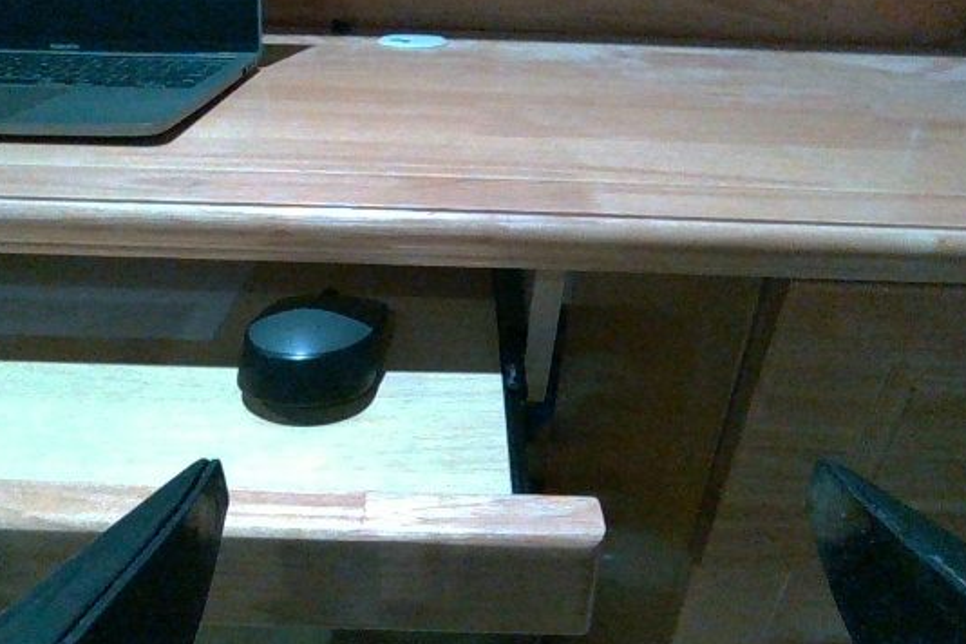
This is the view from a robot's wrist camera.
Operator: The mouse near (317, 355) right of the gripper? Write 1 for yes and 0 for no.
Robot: 0
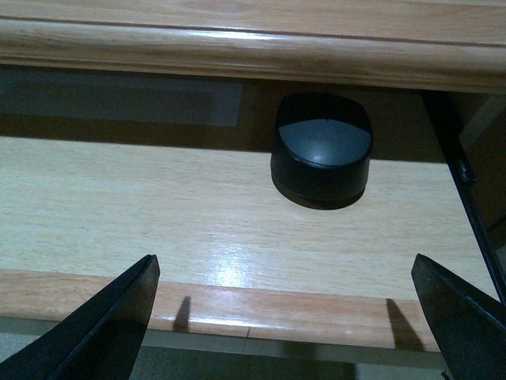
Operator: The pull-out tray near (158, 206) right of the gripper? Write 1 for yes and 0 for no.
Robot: 0
